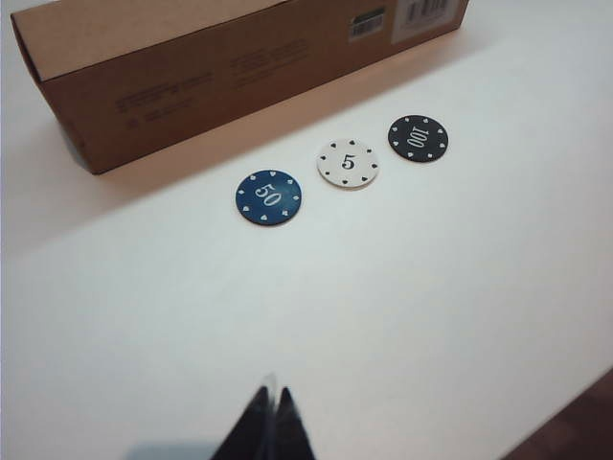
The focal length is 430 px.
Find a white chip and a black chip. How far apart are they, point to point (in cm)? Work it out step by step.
White chip: at (347, 163), depth ≈ 26.8 cm
Black chip: at (417, 137), depth ≈ 28.2 cm
Gap across the image ≈ 5.0 cm
Depth gap = 28.2 - 26.8 = 1.4 cm
Distance = √(gap across the image² + depth gap²) = √(5.0² + 1.4²) = 5.2 cm
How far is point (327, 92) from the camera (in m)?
0.302
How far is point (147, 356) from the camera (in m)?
0.206
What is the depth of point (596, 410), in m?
0.200
